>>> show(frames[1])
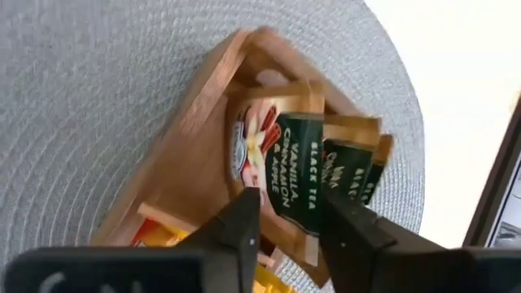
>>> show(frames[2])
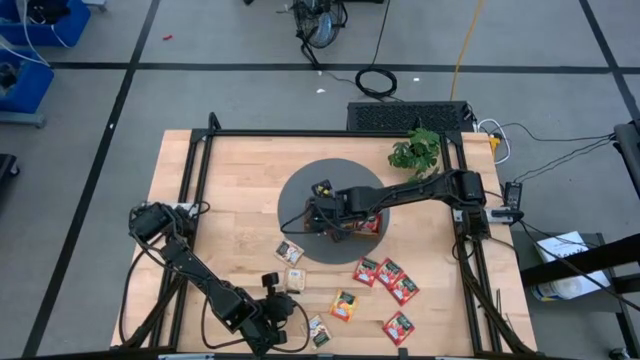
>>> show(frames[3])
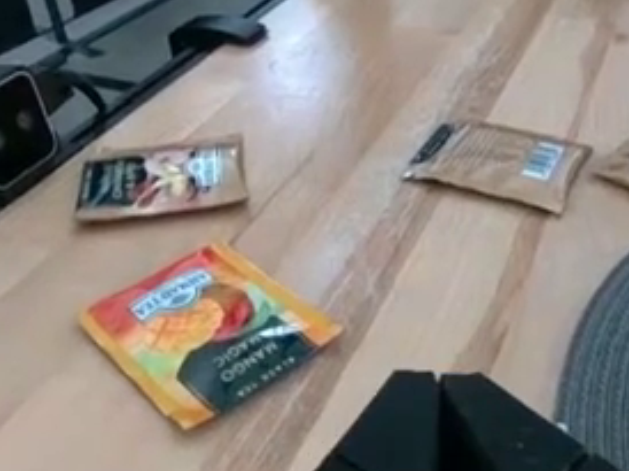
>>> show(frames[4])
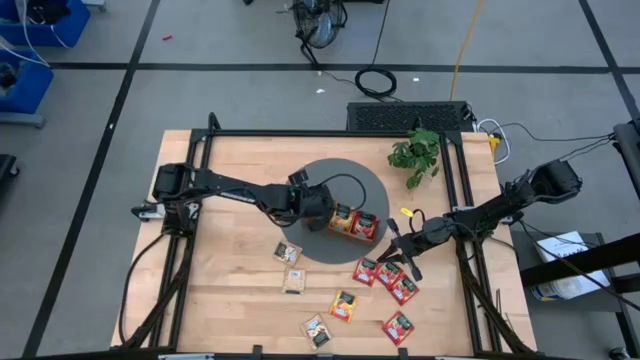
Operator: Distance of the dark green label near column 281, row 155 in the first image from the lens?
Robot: 0.098 m.
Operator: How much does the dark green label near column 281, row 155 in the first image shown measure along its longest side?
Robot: 0.041 m.
